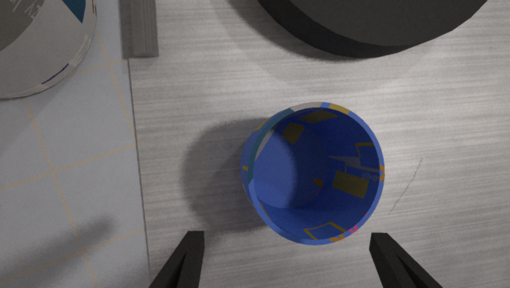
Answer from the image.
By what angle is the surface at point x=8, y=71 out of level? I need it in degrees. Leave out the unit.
90
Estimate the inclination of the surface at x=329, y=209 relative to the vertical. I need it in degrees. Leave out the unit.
6
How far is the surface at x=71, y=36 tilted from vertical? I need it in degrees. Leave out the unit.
0
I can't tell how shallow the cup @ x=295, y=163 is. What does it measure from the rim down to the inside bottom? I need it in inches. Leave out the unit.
1.5
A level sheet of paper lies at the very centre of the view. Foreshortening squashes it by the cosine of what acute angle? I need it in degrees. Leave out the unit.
11
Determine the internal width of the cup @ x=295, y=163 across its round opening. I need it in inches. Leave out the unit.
1.7
